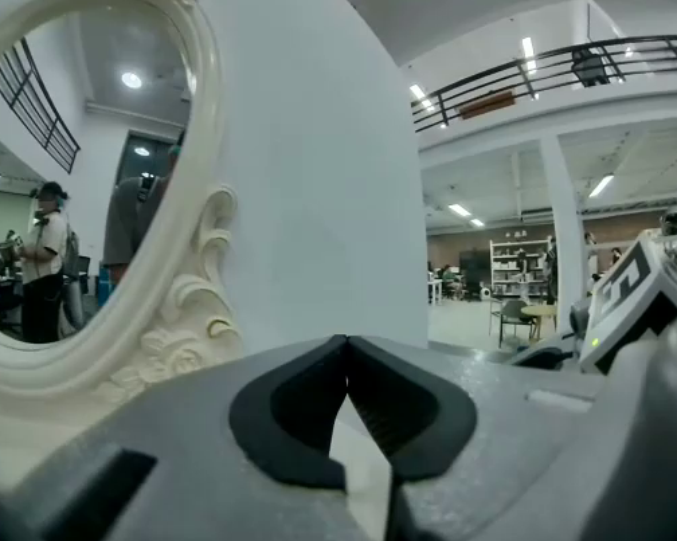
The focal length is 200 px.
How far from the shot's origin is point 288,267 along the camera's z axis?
0.351 meters

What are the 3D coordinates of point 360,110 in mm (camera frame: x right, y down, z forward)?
(62, -461, 473)

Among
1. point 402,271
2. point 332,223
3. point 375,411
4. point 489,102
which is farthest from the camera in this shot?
point 489,102

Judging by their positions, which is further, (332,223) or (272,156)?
(332,223)

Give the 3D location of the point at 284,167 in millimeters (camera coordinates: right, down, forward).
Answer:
(-101, -185, 330)

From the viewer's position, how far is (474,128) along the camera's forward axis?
1807 mm

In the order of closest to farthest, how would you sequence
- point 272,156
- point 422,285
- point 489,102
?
point 272,156
point 422,285
point 489,102

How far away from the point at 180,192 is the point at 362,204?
0.388 meters

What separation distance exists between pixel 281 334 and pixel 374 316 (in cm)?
26.2

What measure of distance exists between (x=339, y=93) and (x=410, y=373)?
60.3 cm

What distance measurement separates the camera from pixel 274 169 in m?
0.318

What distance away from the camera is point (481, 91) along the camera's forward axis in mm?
1831

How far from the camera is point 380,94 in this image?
1.831ft

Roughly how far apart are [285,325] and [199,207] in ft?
0.758

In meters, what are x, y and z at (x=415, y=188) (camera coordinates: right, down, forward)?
(0.305, -0.317, 0.718)

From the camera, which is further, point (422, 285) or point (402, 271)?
point (422, 285)

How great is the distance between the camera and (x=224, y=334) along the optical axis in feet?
0.822

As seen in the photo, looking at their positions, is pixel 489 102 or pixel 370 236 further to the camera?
pixel 489 102

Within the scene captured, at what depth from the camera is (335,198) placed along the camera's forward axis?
1.382ft

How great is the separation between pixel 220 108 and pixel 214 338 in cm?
32.9

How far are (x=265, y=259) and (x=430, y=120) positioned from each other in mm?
3450

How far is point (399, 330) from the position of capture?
61.5cm

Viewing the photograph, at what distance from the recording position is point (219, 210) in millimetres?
245
